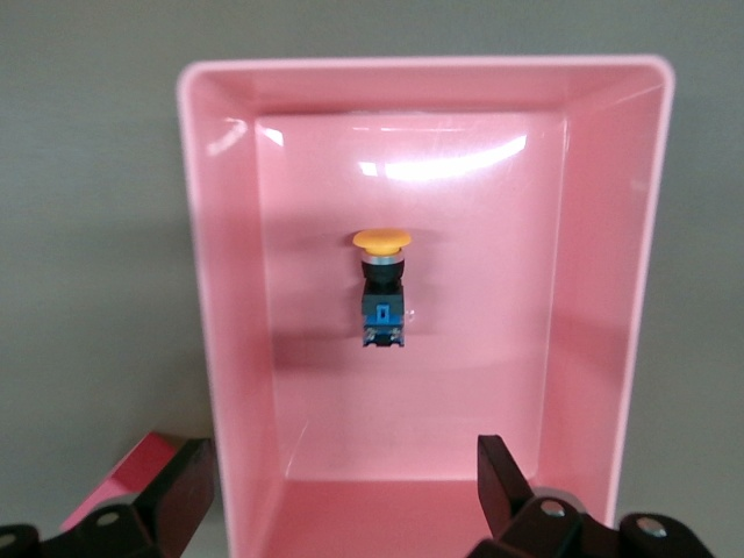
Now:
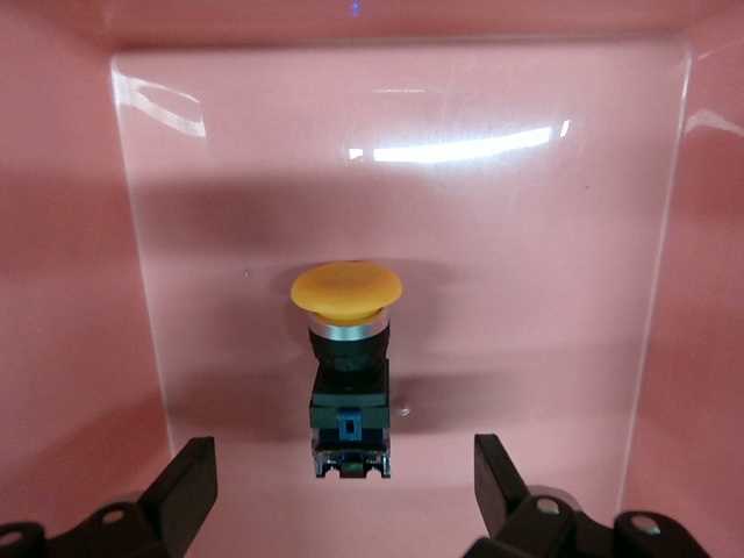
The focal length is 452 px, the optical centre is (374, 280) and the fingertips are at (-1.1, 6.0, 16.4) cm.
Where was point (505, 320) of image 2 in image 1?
[468, 265]
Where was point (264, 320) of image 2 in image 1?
[333, 264]
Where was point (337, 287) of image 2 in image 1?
[377, 236]
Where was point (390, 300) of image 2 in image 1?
[405, 243]
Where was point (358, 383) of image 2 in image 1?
[388, 290]
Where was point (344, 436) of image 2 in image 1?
[380, 319]
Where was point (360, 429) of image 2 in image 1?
[388, 315]
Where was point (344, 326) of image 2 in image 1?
[380, 256]
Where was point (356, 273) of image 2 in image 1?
[386, 232]
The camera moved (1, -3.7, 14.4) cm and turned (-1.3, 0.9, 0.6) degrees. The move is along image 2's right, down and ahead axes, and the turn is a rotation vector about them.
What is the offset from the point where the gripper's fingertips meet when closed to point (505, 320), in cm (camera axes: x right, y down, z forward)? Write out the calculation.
Same point in image 1: (468, 265)
Lens distortion: small
Without the rotation = (468, 265) rotated by (1.3, -0.9, -0.6) degrees = (460, 254)
Shift in y = 254 - 320 = -66 px
Pixels from centre = 254 - 280 = -26 px
Depth = (focal length * move down - pixels from centre * move ahead) / shift = (452 * (-3.7) - (-26) * 14.4) / (-66) = (-1672.4 - (-374.4)) / (-66) = -1298 / (-66) = 19.7 cm
Right of the camera = (x - centre x) * depth / focal length = (505 - 374) * 19.7 / 452 = 5.7 cm
Down from the camera = (y - centre y) * depth / focal length = (320 - 280) * 19.7 / 452 = 1.7 cm
From the fingertips = (right, down, depth) - fingertips = (5.7, 1.7, 19.7) - (-1.1, 6.0, 16.4) = (6.8, -4.3, 3.3) cm
Between the fingers? no
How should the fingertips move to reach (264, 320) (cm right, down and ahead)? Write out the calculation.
Same point in image 1: (333, 264)
Lens distortion: small
Without the rotation = (333, 264) rotated by (1.3, -0.9, -0.6) degrees = (326, 254)
Shift in y = 254 - 320 = -66 px
Pixels from centre = 254 - 280 = -26 px
Depth = (focal length * move down - pixels from centre * move ahead) / shift = (452 * (-3.7) - (-26) * 14.4) / (-66) = (-1672.4 - (-374.4)) / (-66) = -1298 / (-66) = 19.7 cm
Right of the camera = (x - centre x) * depth / focal length = (264 - 374) * 19.7 / 452 = -4.8 cm
Down from the camera = (y - centre y) * depth / focal length = (320 - 280) * 19.7 / 452 = 1.7 cm
From the fingertips = (right, down, depth) - fingertips = (-4.8, 1.7, 19.7) - (-1.1, 6.0, 16.4) = (-3.7, -4.3, 3.3) cm
Between the fingers? no
